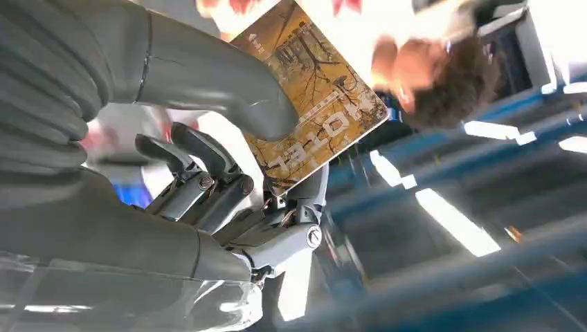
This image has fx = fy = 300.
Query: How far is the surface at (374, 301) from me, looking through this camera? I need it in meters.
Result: 2.20 m
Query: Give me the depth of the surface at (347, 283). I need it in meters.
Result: 2.21 m
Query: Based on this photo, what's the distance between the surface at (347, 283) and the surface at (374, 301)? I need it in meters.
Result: 0.24 m
